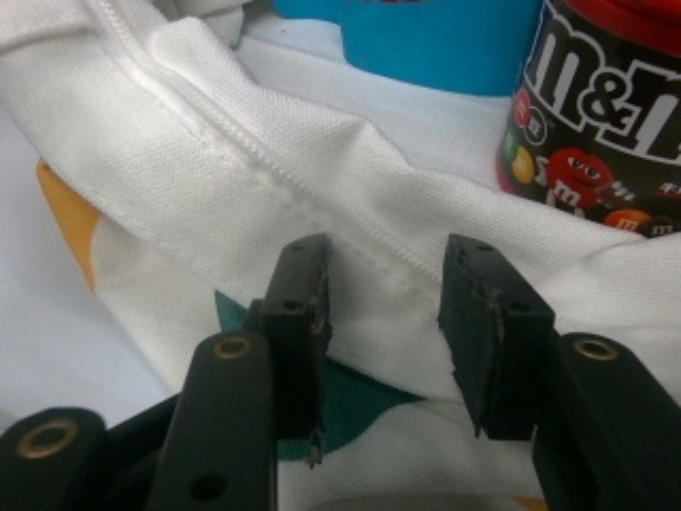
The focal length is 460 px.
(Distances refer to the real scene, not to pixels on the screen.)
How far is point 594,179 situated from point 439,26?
0.259 ft

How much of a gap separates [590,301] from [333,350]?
0.054m

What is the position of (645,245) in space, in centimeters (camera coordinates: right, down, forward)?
(6.7, -0.2, 10.1)

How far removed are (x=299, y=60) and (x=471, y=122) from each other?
0.245 ft

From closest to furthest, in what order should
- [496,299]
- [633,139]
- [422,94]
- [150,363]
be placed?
[496,299] → [633,139] → [150,363] → [422,94]

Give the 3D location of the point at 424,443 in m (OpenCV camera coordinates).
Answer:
(0.018, 0.040, 0.099)

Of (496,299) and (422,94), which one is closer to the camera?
(496,299)

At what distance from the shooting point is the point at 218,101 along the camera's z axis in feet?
0.313

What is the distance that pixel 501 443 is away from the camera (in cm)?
9.1

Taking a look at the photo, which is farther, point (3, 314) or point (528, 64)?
point (3, 314)

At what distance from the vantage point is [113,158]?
97 mm

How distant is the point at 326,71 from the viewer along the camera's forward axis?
0.180m

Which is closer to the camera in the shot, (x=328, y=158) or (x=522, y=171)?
(x=328, y=158)

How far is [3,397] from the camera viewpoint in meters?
0.116

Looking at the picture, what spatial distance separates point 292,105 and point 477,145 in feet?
0.267

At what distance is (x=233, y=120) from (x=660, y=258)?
93 mm

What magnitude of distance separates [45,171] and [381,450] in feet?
0.390

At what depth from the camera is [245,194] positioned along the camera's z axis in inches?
3.81

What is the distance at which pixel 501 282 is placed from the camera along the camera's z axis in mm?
74

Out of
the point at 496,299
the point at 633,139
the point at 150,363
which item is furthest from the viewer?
the point at 150,363

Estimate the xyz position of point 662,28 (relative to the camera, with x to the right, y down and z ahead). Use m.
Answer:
(0.052, -0.036, 0.074)

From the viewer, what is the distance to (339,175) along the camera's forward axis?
98 mm

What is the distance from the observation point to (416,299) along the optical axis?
0.097 meters
